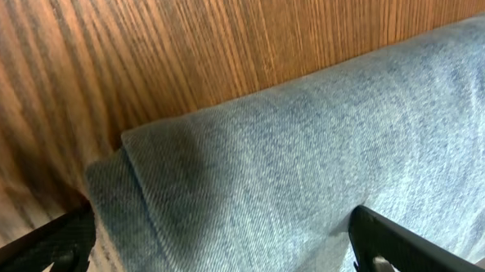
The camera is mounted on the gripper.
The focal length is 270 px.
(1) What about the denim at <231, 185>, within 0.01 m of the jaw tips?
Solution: No
